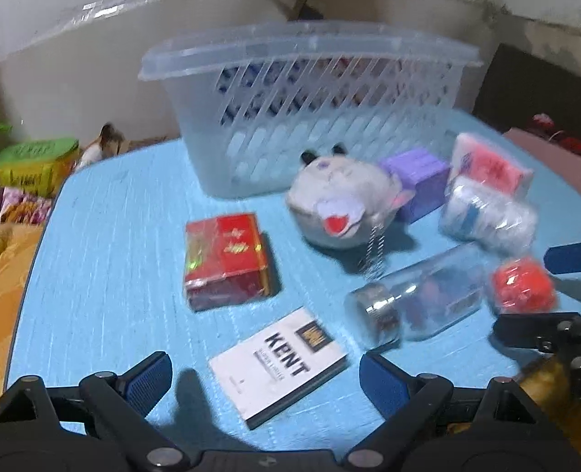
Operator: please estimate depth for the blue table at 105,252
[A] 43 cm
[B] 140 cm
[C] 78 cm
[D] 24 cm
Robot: D
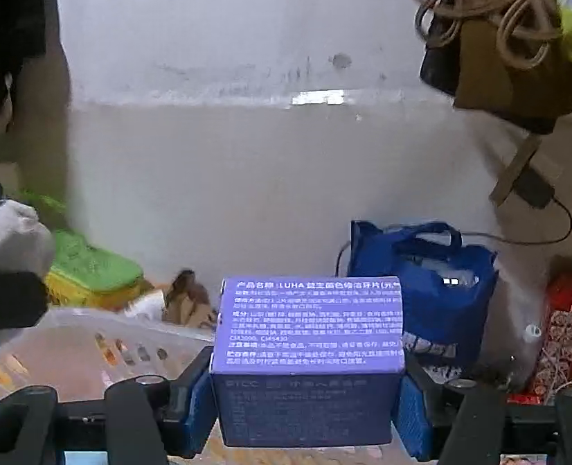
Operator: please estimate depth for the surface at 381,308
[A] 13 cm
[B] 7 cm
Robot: A
